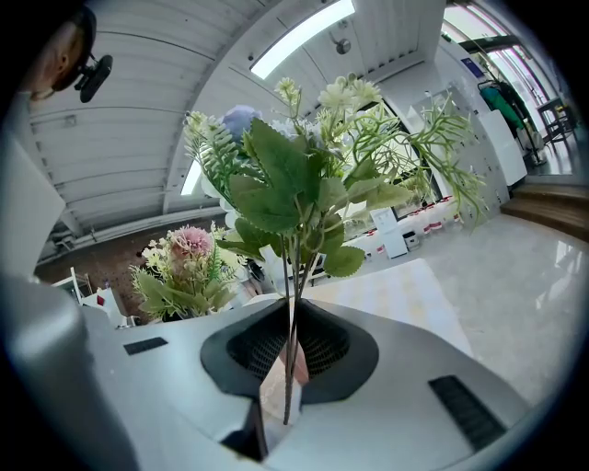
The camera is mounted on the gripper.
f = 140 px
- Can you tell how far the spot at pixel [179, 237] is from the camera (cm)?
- Approximately 17.6 cm
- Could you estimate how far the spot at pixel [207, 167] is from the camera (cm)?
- Approximately 10.1 cm
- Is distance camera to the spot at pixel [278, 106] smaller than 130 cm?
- No
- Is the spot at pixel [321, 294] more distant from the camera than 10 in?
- Yes
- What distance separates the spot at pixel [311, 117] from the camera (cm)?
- Approximately 213.4 cm
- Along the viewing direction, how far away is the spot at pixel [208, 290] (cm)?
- Approximately 18.1 cm
